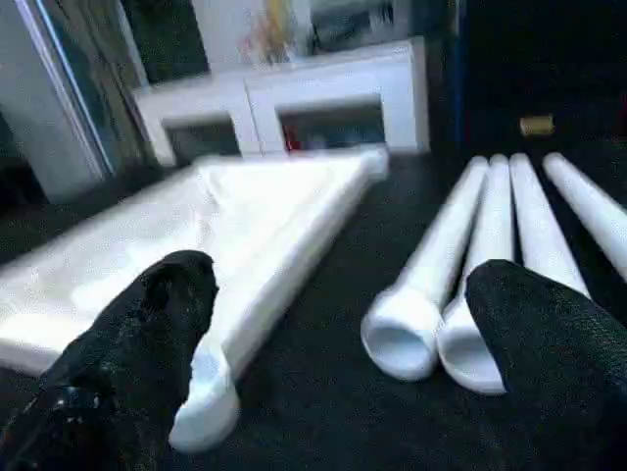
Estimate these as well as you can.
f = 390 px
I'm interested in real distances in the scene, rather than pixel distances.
Measured point to point, point (97, 330) and point (580, 344) are 8 cm apart.
In camera coordinates, point (522, 290) has a depth of 8 cm.
Of point (575, 253) and point (580, 344), the more remote from the camera is point (575, 253).
The range from the camera to point (504, 302) is 8 cm.
The camera sees point (97, 330) at a depth of 7 cm.
Of point (582, 443) and point (601, 248), nearest the camera position is point (582, 443).
